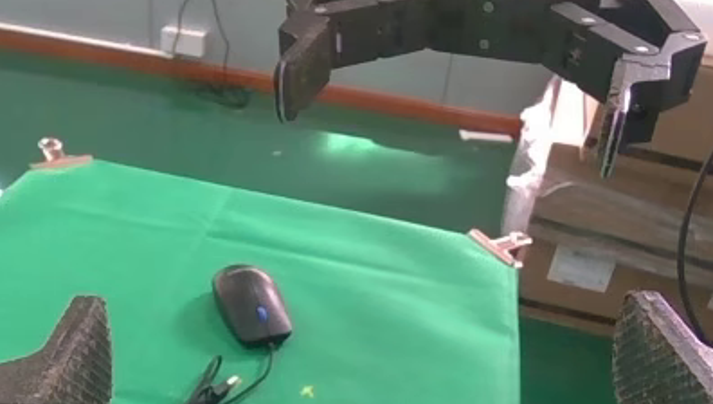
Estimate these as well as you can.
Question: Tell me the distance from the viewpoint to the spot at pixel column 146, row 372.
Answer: Looking through the camera, the spot at pixel column 146, row 372 is about 0.63 metres away.

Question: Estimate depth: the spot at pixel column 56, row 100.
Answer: The camera sees the spot at pixel column 56, row 100 at a depth of 2.80 metres.

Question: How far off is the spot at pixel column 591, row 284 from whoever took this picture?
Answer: The distance from the camera to the spot at pixel column 591, row 284 is 1.85 metres.

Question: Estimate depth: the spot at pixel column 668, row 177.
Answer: Looking through the camera, the spot at pixel column 668, row 177 is about 1.66 metres away.

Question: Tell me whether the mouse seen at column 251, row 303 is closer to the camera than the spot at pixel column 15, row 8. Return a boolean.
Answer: true

